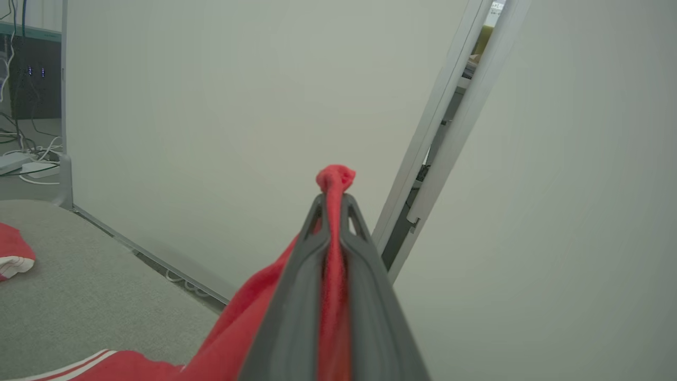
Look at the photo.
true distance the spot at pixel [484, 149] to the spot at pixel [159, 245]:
0.922 m
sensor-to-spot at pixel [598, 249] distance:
0.413 m
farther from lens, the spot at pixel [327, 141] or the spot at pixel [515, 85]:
the spot at pixel [327, 141]
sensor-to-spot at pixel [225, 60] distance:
0.562 m
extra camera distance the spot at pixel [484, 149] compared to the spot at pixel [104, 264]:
0.087 m
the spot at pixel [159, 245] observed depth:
0.808 m
